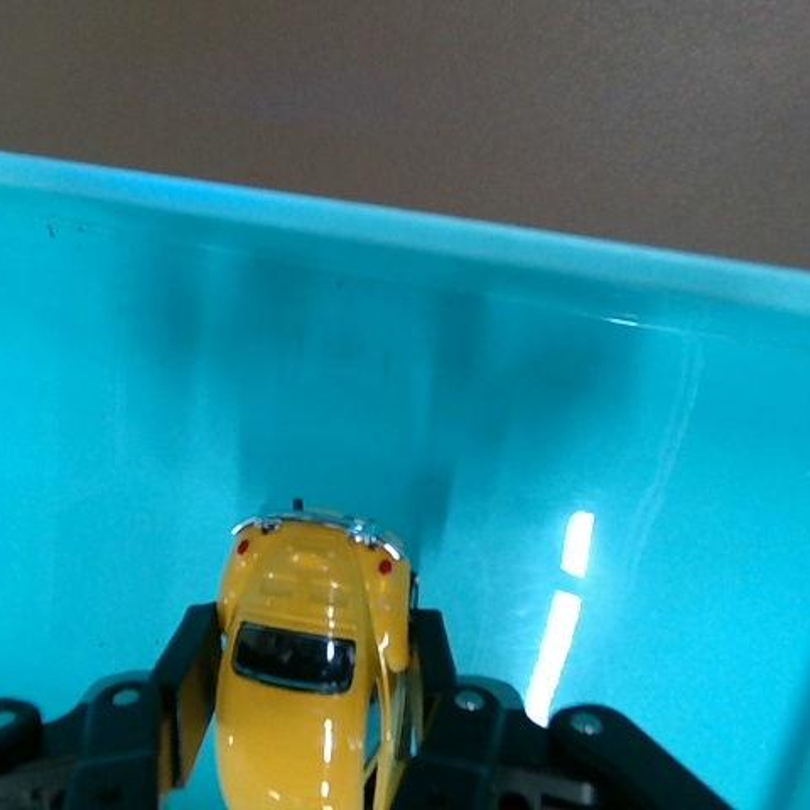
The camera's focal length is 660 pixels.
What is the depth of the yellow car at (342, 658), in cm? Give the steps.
Real span ≈ 3.9 cm
Opposite edges: (223, 658), (409, 658)
Span in pixels = 409 - 223 = 186 px
Depth = focal length * real span / span in pixels = 660 * 3.9 / 186 = 13.8 cm
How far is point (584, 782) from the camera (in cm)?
9.8
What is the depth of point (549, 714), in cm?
19.2
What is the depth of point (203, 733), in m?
0.141
